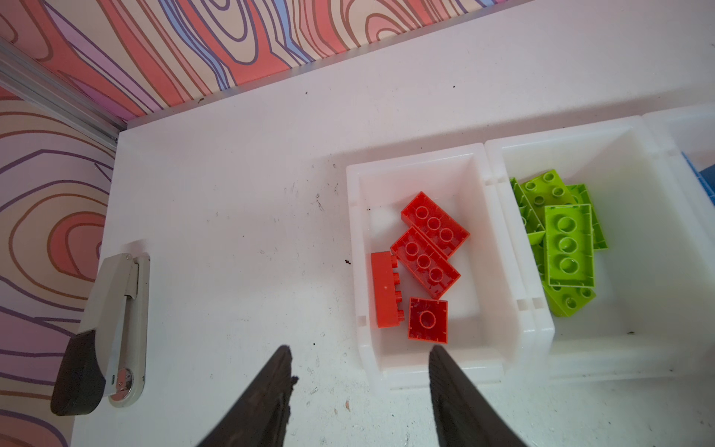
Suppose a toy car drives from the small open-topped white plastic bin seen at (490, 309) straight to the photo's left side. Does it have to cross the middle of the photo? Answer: yes
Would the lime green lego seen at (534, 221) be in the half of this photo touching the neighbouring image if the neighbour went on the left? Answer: no
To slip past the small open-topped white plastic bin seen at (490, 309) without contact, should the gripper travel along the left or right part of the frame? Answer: left
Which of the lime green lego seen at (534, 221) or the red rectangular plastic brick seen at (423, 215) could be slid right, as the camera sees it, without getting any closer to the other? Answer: the lime green lego
